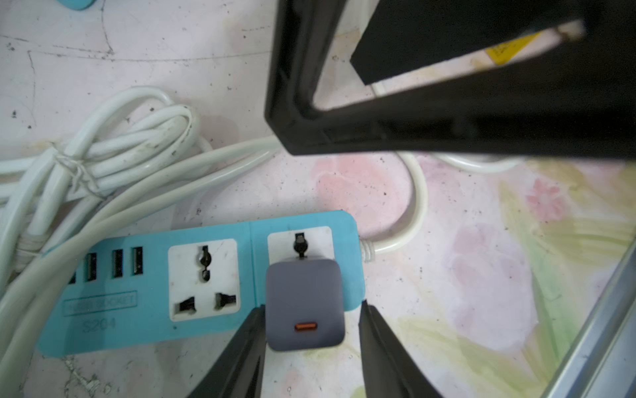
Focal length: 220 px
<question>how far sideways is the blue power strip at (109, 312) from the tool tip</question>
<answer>left: 3.8 inches</answer>
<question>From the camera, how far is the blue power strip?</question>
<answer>4.2 inches</answer>
